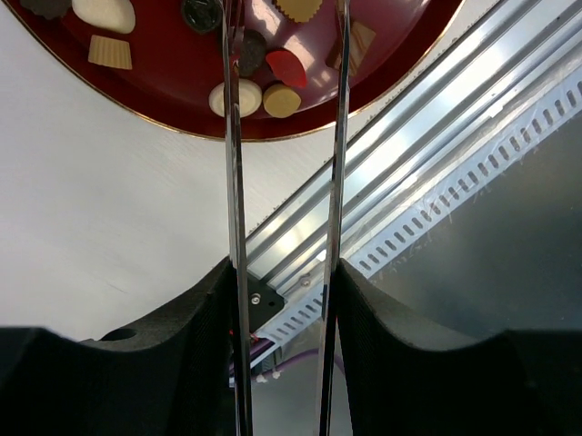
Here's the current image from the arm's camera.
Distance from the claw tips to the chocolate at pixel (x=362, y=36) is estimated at 17 centimetres.
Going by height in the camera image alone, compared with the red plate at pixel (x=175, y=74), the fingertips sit lower.
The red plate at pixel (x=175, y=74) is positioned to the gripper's left.
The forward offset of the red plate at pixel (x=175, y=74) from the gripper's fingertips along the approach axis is 15 centimetres.
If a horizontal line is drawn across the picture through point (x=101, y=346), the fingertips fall above it.
